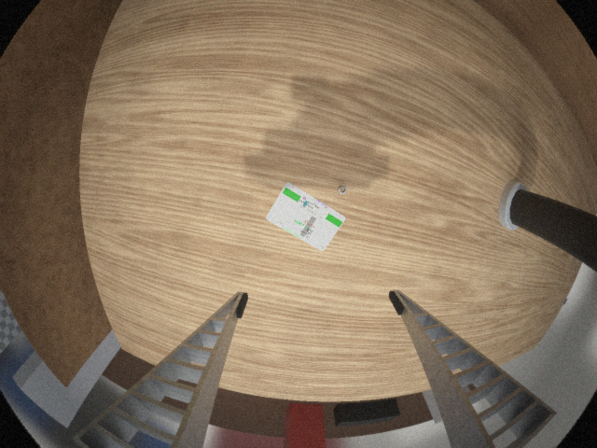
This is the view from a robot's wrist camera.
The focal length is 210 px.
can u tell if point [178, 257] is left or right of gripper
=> Left.
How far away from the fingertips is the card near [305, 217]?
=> 15.8cm.
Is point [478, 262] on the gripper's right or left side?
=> Right.
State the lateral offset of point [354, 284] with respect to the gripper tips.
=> 6.6cm right.
